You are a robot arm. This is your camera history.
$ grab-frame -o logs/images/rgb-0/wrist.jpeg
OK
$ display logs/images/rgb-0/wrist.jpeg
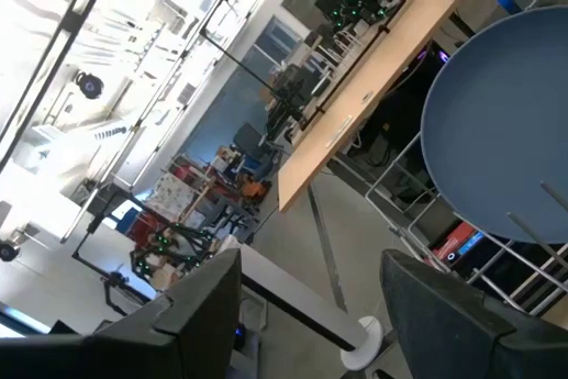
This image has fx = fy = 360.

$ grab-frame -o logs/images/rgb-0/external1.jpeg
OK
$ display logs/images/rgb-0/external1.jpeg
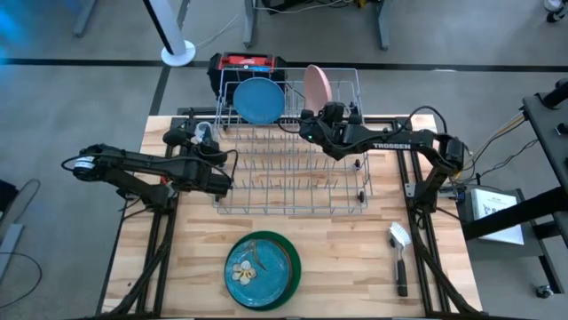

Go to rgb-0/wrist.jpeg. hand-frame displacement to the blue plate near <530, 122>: right by 20.2 cm / up by 1.6 cm / forward by 20.9 cm
